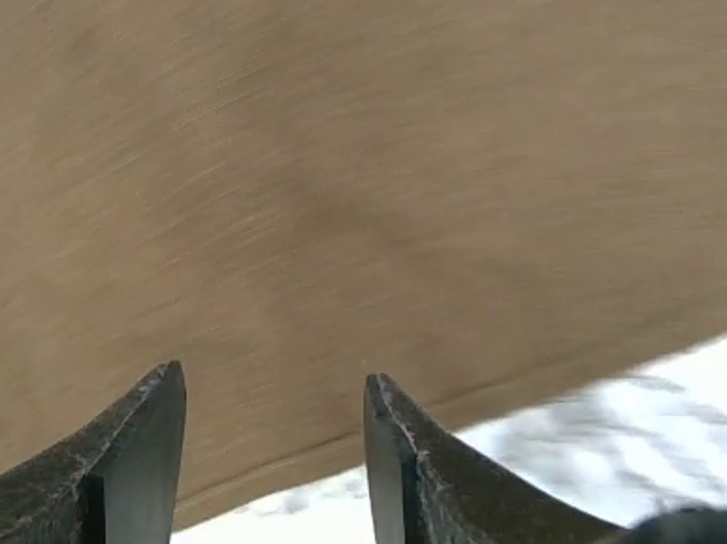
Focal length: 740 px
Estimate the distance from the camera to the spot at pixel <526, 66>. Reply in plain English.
The depth is 20.2 centimeters.
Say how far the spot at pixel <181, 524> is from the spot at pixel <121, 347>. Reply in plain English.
It comes to 6.2 centimeters.
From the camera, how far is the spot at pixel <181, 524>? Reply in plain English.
The depth is 23.7 centimeters.
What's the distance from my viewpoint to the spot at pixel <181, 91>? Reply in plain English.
Estimated at 22.1 centimeters.
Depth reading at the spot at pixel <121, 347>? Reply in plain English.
About 23.4 centimeters from the camera.
